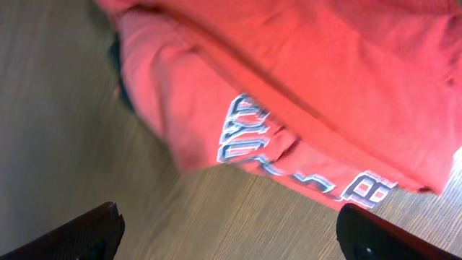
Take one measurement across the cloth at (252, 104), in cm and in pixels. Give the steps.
Physical size ≈ 30.9 cm
Edge pixels: (133, 104), (457, 104)
Size in the image = 457 - 133 = 324 px
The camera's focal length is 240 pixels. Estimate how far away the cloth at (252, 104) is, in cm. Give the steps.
Depth = focal length × physical size / size in the image = 240 × 30.9 / 324 = 22.9 cm
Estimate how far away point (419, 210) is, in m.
0.24
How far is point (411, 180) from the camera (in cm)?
22.9
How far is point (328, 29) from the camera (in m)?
0.22
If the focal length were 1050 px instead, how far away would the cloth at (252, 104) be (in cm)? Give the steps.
Depth = focal length × physical size / size in the image = 1050 × 30.9 / 324 = 100.1 cm
